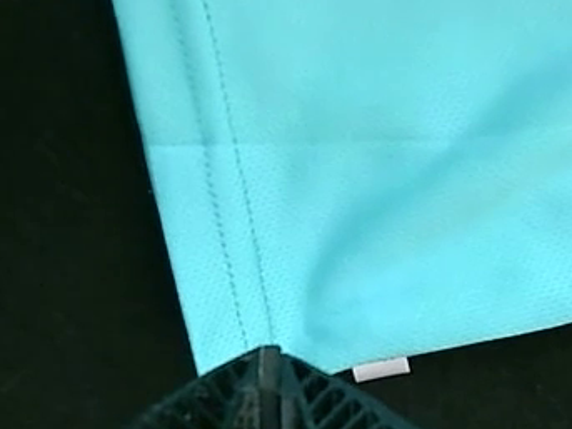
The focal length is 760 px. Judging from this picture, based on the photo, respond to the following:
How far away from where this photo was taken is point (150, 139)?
0.585ft

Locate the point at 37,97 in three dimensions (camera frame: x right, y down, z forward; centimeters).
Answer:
(-6.2, -2.9, 19.7)

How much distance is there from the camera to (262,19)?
0.175 m

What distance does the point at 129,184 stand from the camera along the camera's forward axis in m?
0.196

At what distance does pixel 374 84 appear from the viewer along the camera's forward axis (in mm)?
176

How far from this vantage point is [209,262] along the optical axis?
177mm

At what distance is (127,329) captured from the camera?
19.9cm

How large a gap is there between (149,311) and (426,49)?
0.313 feet

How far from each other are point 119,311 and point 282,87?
0.237 ft

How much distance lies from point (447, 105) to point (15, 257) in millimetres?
116

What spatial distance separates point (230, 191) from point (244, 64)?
29 mm

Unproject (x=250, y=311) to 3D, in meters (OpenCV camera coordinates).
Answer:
(-0.008, 0.022, 0.175)

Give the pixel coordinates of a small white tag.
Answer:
[381,369]

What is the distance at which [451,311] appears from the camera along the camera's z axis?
6.90 inches

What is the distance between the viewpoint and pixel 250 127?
0.177 metres
